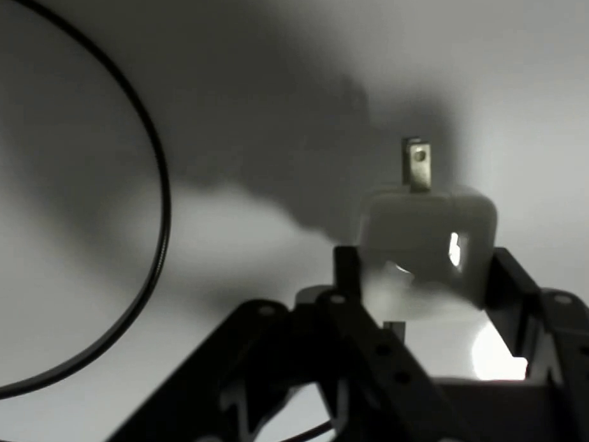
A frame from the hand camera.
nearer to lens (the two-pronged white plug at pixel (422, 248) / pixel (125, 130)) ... the two-pronged white plug at pixel (422, 248)
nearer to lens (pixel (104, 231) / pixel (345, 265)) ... pixel (345, 265)
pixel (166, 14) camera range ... 7.9 inches
